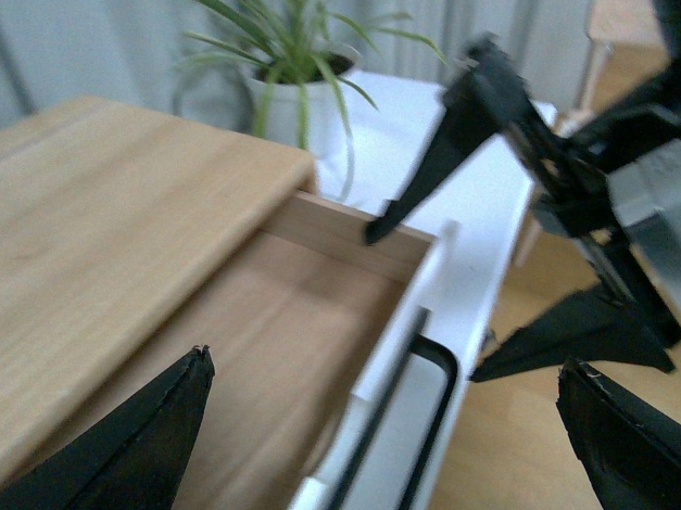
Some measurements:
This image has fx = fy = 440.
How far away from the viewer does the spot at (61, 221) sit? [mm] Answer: 281mm.
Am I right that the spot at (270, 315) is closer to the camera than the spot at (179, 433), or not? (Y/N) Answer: N.
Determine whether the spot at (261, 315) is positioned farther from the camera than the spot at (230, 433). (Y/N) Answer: Y.
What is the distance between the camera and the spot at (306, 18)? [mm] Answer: 642mm.
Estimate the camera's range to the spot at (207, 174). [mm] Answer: 318mm.
